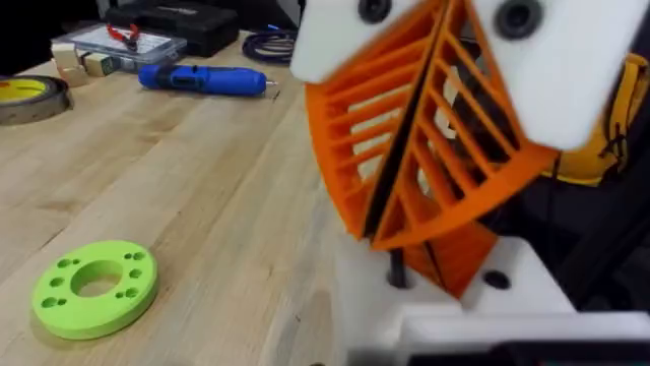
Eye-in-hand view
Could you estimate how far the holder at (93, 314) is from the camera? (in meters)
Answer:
It's 0.275 meters away.
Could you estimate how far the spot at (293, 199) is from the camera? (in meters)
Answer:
It's 0.434 meters away.
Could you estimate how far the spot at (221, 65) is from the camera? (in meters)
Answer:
It's 0.738 meters away.
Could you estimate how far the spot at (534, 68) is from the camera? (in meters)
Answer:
It's 0.103 meters away.
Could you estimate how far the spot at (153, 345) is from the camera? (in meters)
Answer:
It's 0.282 meters away.
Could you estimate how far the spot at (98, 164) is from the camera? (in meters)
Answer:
It's 0.449 meters away.
